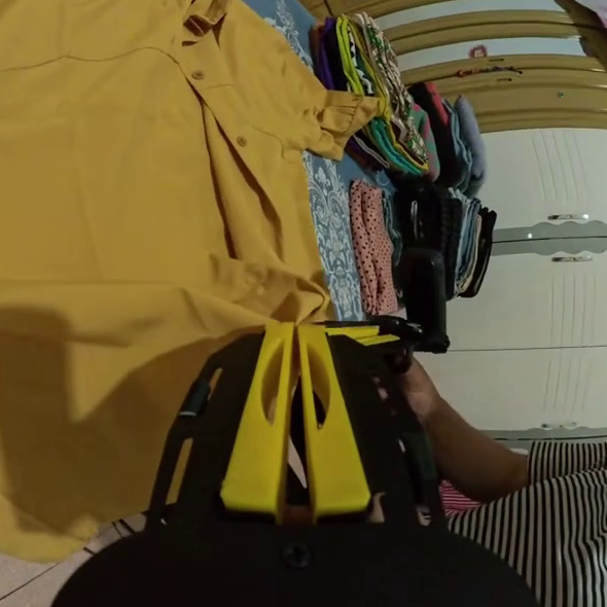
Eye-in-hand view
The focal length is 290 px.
Q: Estimate the distance that separates the surface at [245, 148] and the surface at [473, 205].
A: 1123 millimeters
Q: Estimate the distance that separates the surface at [127, 108] and the surface at [534, 422].
A: 2260 millimeters
Q: Estimate the distance that separates the surface at [405, 181] and the surface at [163, 185].
A: 1155 millimeters
Q: Give me the depth of the surface at [127, 108].
A: 227 millimeters
Q: Depth-wise, how much farther is the surface at [405, 181] than the surface at [163, 185]?
A: 905 millimeters
Q: Depth estimate for the surface at [473, 205], please.
A: 1109 millimeters
Q: Find the distance between the surface at [255, 130] and the camera.
A: 402 millimeters
Q: What's the camera's distance to the surface at [245, 148]?
A: 368 millimeters
